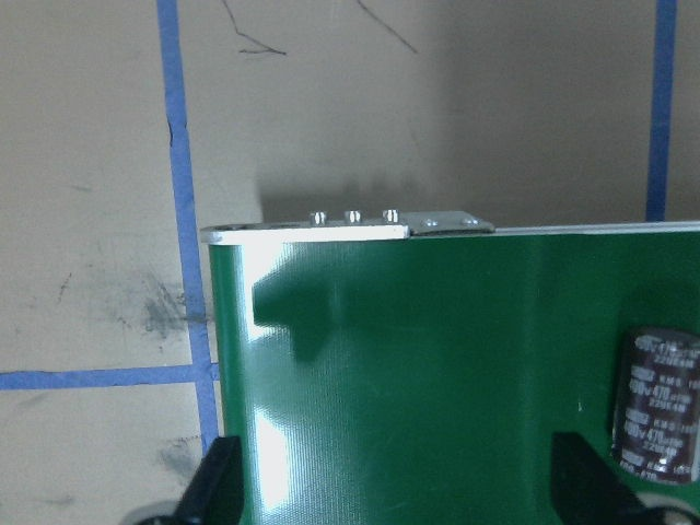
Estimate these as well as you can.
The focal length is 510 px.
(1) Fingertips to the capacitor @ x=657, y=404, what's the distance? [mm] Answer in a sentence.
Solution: Measured from the fingertips, the capacitor @ x=657, y=404 is 114 mm away.
